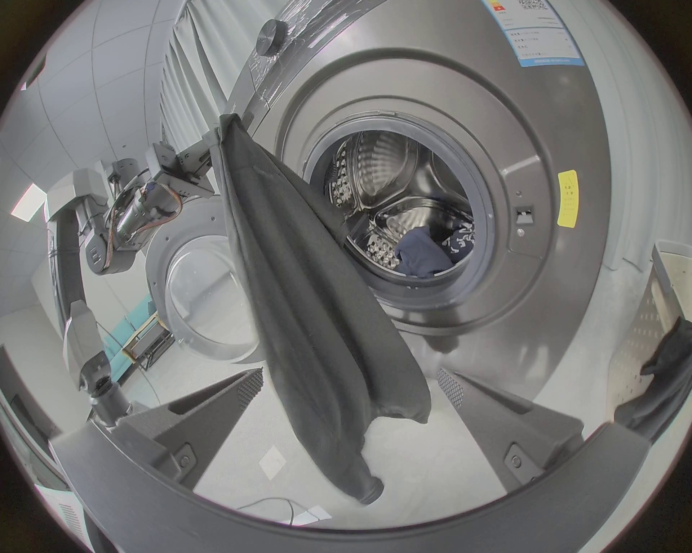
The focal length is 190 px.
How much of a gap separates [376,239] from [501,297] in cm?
46.9

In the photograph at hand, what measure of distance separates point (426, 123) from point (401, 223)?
45.6 centimetres

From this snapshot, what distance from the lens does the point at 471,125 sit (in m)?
0.13

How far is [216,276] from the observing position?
15.17 inches

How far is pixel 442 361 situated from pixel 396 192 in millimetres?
474

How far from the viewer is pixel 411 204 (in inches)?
20.76

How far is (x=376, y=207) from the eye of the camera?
61.6 centimetres

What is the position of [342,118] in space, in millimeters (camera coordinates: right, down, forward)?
(-5, -202, 199)

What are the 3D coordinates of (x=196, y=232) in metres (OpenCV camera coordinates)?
(-0.328, -0.094, 0.336)

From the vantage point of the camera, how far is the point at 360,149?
0.52m

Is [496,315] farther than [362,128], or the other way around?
[496,315]

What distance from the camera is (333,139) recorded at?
22.3 cm

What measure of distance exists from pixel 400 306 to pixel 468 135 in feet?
0.99

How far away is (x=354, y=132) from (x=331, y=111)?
49 mm

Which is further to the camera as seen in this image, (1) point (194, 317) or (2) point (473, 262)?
(1) point (194, 317)

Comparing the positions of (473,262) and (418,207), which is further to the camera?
(418,207)

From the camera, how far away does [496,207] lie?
0.16 m

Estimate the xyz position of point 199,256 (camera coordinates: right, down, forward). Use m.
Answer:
(-0.332, -0.043, 0.354)

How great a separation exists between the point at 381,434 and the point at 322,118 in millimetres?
698

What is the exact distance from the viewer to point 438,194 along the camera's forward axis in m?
0.45

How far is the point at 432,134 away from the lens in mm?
155

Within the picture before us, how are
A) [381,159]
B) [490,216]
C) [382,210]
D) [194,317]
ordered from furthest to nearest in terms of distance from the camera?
[382,210]
[381,159]
[194,317]
[490,216]

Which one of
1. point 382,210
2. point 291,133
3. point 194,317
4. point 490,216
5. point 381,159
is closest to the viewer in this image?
point 490,216
